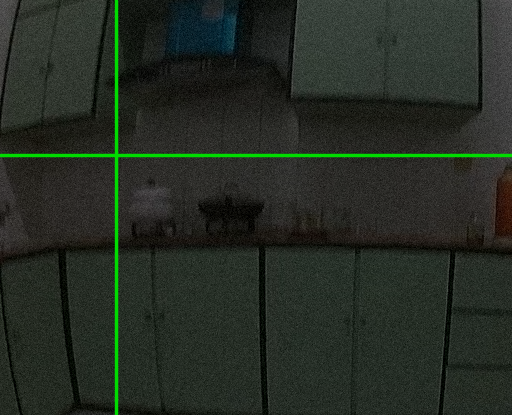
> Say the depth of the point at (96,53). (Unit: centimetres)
From where the picture was taken, the point at (96,53) is about 211 centimetres away.
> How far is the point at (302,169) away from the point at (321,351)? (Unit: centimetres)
The estimated distance from the point at (321,351) to the point at (302,169) is 94 centimetres.
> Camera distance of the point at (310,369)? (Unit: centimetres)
The distance from the camera to the point at (310,369) comes out to 179 centimetres.
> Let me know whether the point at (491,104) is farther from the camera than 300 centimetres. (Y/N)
N.
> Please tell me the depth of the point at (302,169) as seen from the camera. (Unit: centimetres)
Looking through the camera, the point at (302,169) is about 233 centimetres away.
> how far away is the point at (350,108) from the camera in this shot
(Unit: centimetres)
From where the picture was taken, the point at (350,108) is about 201 centimetres away.
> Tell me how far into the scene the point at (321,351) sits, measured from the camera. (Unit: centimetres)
The point at (321,351) has a depth from the camera of 178 centimetres.
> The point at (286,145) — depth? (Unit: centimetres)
Seen from the camera, the point at (286,145) lies at a depth of 235 centimetres.
